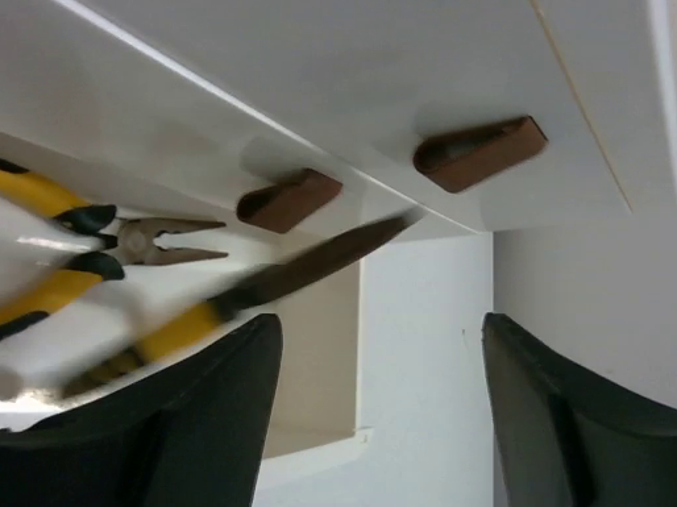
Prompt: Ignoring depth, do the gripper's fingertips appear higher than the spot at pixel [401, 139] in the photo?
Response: No.

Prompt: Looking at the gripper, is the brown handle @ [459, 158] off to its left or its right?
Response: Right, no doubt.

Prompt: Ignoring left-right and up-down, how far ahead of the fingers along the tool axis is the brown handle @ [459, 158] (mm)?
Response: Still 31 millimeters.

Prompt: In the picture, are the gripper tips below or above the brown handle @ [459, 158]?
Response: In the picture, the gripper tips are below the brown handle @ [459, 158].

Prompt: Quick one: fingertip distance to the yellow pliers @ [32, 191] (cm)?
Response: 16 centimeters, roughly.

